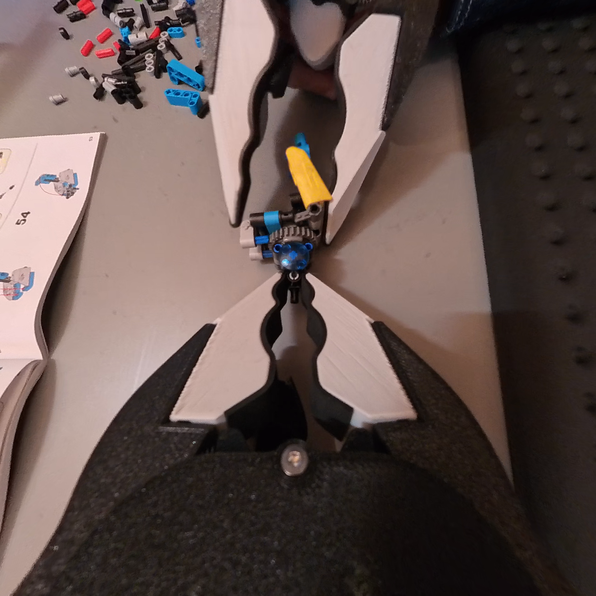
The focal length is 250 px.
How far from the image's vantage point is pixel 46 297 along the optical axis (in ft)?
0.56

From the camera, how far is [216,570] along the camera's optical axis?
3.8 centimetres

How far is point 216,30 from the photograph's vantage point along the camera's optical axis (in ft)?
0.37

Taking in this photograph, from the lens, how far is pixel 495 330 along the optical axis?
0.479 feet

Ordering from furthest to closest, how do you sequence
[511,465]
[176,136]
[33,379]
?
[176,136]
[33,379]
[511,465]

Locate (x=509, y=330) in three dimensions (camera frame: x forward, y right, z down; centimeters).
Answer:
(13.9, 11.8, 1.8)

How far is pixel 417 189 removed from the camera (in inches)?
6.93

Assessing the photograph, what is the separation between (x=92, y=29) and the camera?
247 millimetres

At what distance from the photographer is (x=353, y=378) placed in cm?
7.4

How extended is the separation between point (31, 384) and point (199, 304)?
0.11 meters

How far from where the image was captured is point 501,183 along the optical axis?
158mm

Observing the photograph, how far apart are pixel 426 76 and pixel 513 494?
27.4 cm

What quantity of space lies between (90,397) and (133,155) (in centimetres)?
18.2

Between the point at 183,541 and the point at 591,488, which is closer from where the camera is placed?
the point at 183,541

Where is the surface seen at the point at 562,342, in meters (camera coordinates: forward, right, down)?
(0.125, 0.132, 0.022)

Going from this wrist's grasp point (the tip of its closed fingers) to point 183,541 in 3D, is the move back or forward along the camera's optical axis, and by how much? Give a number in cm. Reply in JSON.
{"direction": "back", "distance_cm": 11.2}

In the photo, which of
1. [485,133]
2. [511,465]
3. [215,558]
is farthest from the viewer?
[485,133]

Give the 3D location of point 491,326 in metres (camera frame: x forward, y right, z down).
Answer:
(0.148, 0.114, 0.017)

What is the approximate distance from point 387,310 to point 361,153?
3.51 inches

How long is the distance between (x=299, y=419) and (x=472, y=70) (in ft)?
0.92

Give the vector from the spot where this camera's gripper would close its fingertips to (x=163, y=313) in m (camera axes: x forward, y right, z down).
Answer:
(0.011, -0.088, 0.025)

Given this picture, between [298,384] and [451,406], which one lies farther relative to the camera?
[298,384]

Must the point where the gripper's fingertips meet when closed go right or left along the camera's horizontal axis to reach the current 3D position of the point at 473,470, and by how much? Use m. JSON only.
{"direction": "right", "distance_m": 0.038}

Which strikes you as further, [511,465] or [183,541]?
[511,465]

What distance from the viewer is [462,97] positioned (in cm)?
19.5

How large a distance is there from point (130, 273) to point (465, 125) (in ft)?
0.88

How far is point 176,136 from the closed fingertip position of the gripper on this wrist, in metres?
0.16
